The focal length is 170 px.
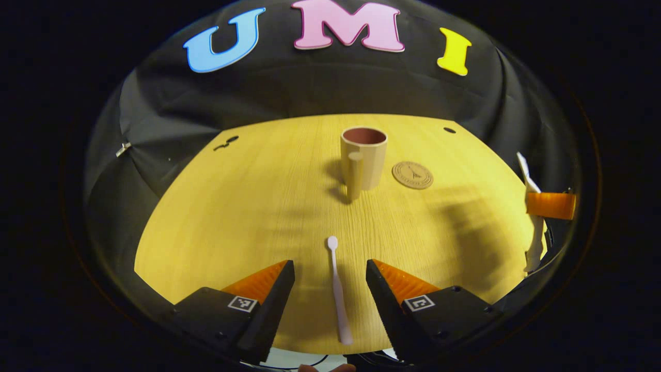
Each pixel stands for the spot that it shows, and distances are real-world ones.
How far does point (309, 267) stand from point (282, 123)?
0.568 meters

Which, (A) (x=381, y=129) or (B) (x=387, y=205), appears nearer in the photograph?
(B) (x=387, y=205)

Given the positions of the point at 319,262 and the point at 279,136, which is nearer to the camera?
the point at 319,262

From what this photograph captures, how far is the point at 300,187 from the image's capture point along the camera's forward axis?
0.997 ft

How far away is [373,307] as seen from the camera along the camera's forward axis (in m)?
0.147

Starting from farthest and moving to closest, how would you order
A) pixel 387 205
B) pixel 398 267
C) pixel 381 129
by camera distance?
pixel 381 129, pixel 387 205, pixel 398 267

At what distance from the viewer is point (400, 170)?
0.317 m

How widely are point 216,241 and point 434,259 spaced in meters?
0.341

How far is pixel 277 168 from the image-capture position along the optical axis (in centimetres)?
35.1

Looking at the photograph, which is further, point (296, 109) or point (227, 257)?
point (296, 109)

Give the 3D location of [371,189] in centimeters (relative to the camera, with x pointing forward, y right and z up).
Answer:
(28.9, 7.6, 0.2)

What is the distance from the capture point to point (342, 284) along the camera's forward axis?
174 mm

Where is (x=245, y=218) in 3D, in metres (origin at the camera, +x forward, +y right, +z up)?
(0.255, -0.144, -0.054)

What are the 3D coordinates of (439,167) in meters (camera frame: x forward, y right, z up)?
(0.323, 0.258, 0.062)

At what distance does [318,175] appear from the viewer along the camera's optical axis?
324 millimetres

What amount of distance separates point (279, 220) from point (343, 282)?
0.475 ft

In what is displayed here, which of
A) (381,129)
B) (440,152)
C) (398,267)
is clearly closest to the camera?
(398,267)

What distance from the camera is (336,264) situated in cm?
19.5

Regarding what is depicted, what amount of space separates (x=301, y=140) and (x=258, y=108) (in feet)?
0.958

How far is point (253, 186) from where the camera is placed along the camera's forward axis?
31.4cm

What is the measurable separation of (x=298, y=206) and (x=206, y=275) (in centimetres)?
20.9

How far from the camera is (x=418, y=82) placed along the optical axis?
40.9cm

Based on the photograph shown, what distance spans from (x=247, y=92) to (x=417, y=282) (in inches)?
27.62
